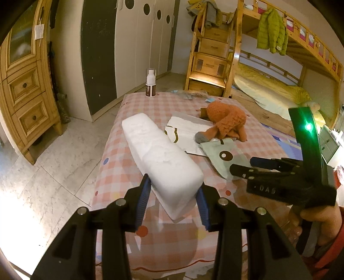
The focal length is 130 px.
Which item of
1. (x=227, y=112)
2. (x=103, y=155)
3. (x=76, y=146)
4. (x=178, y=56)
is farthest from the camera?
(x=178, y=56)

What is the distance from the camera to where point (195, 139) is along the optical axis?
0.859 feet

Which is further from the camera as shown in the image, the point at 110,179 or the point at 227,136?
the point at 227,136

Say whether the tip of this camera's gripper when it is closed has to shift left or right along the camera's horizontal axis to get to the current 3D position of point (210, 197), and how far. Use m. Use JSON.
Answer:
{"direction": "right", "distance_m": 0.027}

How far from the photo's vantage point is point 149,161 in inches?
4.22

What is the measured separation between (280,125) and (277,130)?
73 mm

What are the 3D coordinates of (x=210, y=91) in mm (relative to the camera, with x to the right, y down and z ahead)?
(450, -640, 1416)

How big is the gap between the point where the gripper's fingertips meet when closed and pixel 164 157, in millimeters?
34

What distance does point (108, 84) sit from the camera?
1.018 meters

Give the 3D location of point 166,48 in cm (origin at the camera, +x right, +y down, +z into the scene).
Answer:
(-9.1, -169.3, 185.8)

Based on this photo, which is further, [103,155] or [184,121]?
[184,121]

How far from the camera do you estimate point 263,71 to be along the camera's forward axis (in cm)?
188.5

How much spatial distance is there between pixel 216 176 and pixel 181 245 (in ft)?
0.398

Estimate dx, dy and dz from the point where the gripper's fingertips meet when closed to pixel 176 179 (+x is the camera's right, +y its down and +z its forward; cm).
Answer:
(0.3, -1.0, -3.7)

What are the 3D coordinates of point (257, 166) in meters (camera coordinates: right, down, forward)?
(0.162, 0.039, 0.209)

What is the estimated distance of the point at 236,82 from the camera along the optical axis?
112.2 centimetres

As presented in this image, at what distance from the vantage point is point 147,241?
4.87 inches

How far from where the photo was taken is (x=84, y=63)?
66.0 centimetres

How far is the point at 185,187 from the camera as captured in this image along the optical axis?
9.1 centimetres

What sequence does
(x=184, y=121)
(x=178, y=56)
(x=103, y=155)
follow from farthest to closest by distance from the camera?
(x=178, y=56)
(x=184, y=121)
(x=103, y=155)

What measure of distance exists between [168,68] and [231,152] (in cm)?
262.2

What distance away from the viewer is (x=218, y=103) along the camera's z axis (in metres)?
0.291

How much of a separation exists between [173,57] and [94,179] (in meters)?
2.686

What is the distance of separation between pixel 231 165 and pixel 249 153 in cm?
9.0

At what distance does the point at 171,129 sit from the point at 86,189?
1.985 ft

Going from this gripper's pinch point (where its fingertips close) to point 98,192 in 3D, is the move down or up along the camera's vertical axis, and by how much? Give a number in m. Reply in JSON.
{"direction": "down", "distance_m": 0.037}
